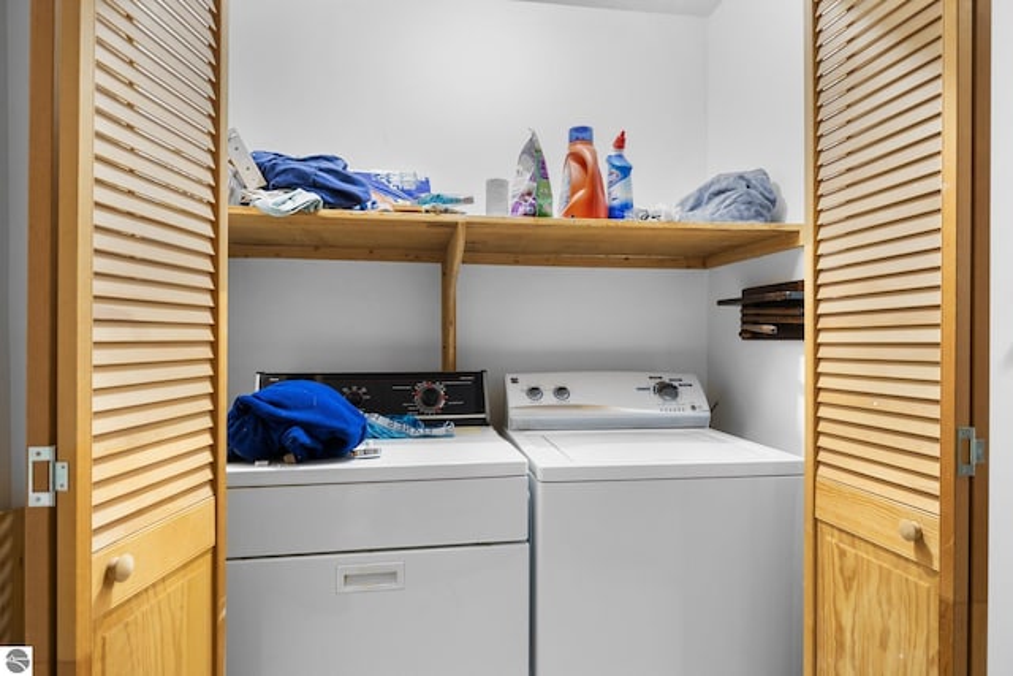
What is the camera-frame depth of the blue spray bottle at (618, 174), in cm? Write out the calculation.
Edges: (620, 130), (623, 219)
Real span across the view: about 29.9 cm
Span in pixels = sqrt((623 - 620)^2 + (219 - 130)^2) = 89 px
Focal length: about 620 px
Distance = focal length * real span / span in pixels = 620 * 29.9 / 89 = 208.3 cm
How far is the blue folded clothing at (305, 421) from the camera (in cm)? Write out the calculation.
Edges: (226, 422), (366, 419)
Real span across the view: about 36.3 cm
Span in pixels = sqrt((366 - 226)^2 + (422 - 419)^2) = 140 px
Distance = focal length * real span / span in pixels = 620 * 36.3 / 140 = 160.8 cm
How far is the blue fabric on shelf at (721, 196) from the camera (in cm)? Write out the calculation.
Edges: (678, 203), (779, 203)
Real span across the view: about 32.9 cm
Span in pixels = 779 - 678 = 101 px
Distance = focal length * real span / span in pixels = 620 * 32.9 / 101 = 202.0 cm
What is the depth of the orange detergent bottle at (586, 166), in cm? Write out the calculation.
Edges: (583, 125), (583, 218)
Real span across the view: about 30.4 cm
Span in pixels = 218 - 125 = 93 px
Distance = focal length * real span / span in pixels = 620 * 30.4 / 93 = 202.7 cm
